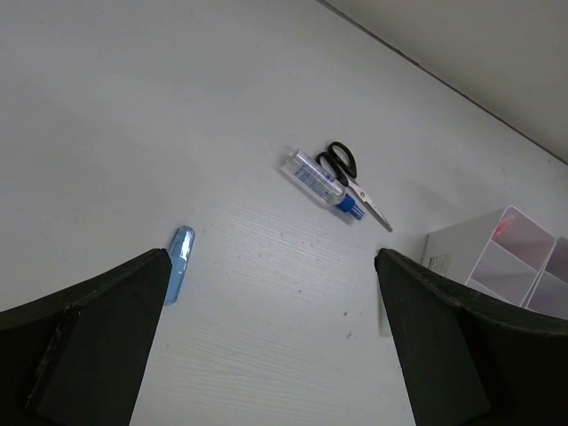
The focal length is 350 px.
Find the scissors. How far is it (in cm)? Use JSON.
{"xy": [351, 173], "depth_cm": 50.5}
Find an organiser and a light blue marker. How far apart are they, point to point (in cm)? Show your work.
Organiser: at (444, 253), depth: about 49.2 cm
Light blue marker: at (180, 251), depth: about 37.0 cm
Difference across the image: about 33.8 cm
Depth difference = 49.2 - 37.0 = 12.2 cm
Total distance = sqrt(difference across the image^2 + depth difference^2) = sqrt(33.8^2 + 12.2^2) = 35.9 cm
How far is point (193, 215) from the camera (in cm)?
39.9
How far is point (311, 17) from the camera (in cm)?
57.1
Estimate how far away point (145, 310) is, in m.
0.125
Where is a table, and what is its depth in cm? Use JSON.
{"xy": [272, 259], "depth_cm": 42.4}
